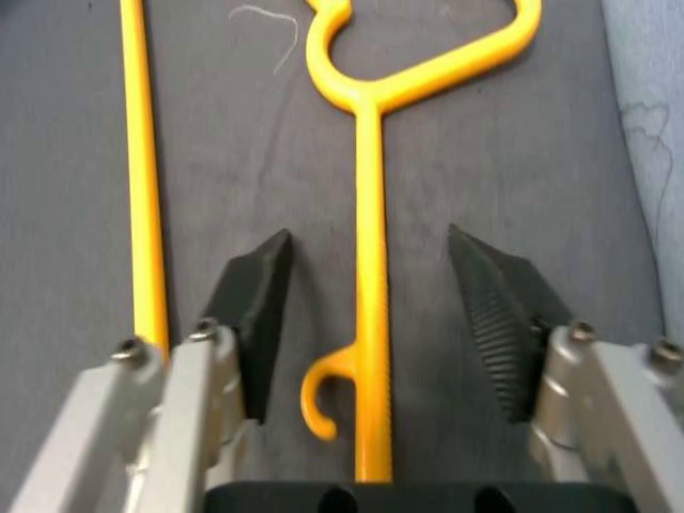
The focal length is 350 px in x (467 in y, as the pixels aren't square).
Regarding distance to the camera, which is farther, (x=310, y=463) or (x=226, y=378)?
(x=310, y=463)

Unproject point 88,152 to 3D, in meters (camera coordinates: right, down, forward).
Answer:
(-0.125, -0.039, 0.170)

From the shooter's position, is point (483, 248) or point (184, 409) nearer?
point (184, 409)

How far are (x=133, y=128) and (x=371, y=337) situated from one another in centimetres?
13.3

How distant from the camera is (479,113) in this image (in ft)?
0.517

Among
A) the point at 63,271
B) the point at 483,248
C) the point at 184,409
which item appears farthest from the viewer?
the point at 63,271

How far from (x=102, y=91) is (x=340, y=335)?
154 millimetres

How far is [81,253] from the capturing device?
161mm

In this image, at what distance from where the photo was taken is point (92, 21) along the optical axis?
18.5 cm

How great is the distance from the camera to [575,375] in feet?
0.264

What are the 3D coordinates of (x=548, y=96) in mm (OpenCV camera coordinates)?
(96, -55, 156)

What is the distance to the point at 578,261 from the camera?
14.1 cm

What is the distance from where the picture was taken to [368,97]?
154 mm

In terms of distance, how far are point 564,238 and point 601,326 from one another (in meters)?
0.029

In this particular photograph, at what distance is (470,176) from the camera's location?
0.153m

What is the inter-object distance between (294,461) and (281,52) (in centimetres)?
14.2

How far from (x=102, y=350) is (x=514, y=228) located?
18.3cm

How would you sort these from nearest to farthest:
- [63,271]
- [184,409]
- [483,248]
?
[184,409] < [483,248] < [63,271]

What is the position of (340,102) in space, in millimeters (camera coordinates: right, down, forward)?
(1, -53, 158)

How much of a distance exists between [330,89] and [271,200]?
0.047m

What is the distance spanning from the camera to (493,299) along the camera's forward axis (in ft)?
0.349

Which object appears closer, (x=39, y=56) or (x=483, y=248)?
(x=483, y=248)

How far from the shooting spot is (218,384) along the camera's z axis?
80mm
